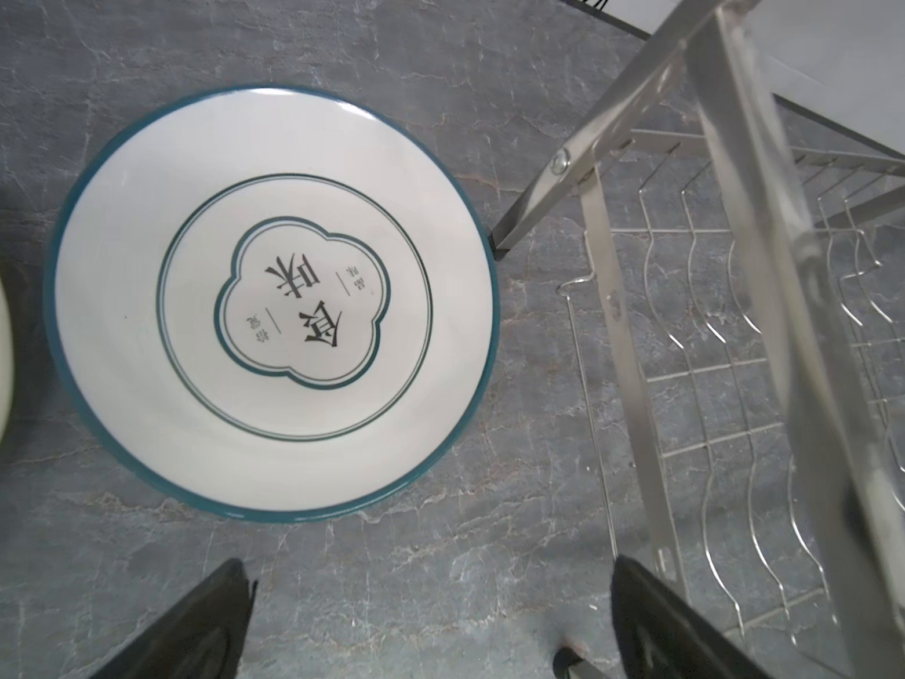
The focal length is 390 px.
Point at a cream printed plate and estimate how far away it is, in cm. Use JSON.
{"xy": [271, 288], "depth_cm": 19.9}
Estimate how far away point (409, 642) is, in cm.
19.1
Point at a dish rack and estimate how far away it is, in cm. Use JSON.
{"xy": [781, 315], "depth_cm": 9.6}
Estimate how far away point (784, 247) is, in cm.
9.5
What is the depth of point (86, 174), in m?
0.166
